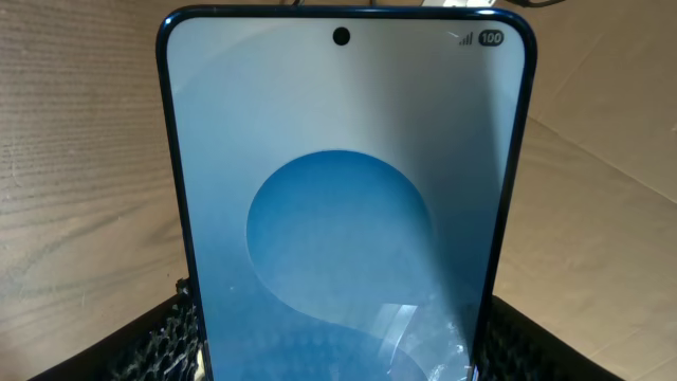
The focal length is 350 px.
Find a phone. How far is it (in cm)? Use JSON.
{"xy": [346, 109], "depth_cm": 6.7}
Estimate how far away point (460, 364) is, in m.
0.085
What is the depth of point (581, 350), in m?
0.777
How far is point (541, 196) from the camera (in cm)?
75.8
